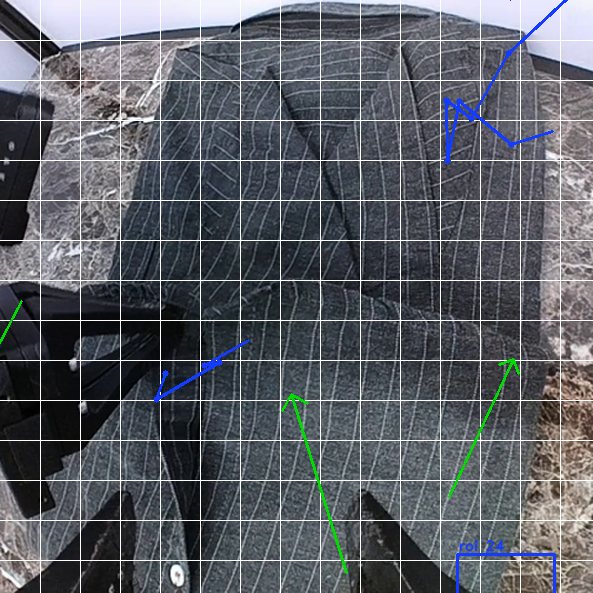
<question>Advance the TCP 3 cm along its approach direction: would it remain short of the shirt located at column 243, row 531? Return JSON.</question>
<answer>{"estimate": true}</answer>
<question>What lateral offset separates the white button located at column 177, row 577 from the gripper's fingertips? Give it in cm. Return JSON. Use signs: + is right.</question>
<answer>{"right_cm": -3.2}</answer>
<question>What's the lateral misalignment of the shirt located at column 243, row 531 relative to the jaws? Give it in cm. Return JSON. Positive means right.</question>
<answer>{"right_cm": 0.1}</answer>
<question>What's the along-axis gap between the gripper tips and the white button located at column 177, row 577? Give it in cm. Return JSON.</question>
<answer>{"estimate_cm": 4.1}</answer>
